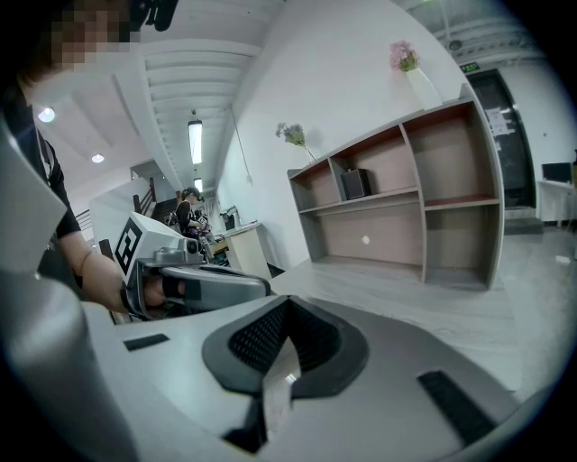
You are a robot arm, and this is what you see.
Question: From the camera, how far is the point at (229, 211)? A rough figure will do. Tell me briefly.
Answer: From the viewpoint of this photo, the point at (229, 211) is 239 centimetres away.

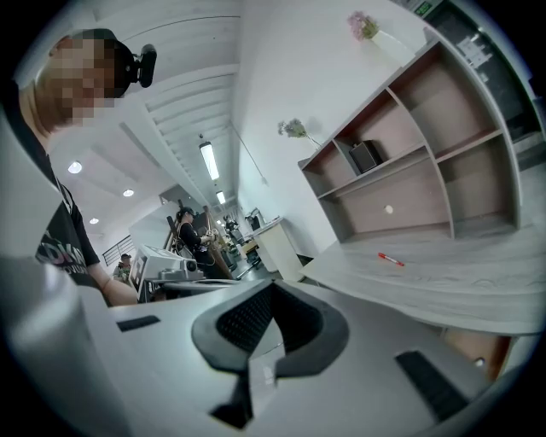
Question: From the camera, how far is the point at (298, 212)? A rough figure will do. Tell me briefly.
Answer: From the viewpoint of this photo, the point at (298, 212) is 133 centimetres away.

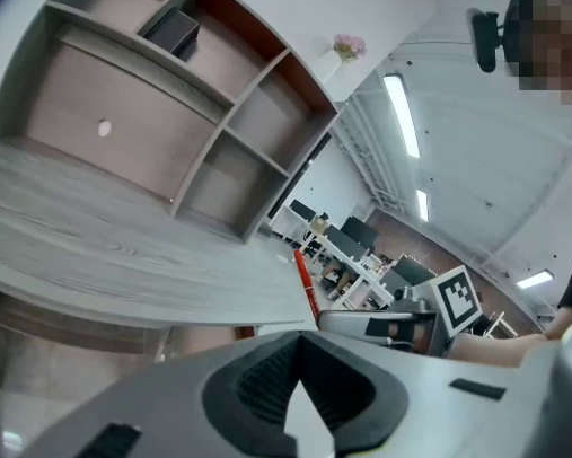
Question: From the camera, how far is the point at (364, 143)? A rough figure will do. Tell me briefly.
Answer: From the viewpoint of this photo, the point at (364, 143) is 357 centimetres away.

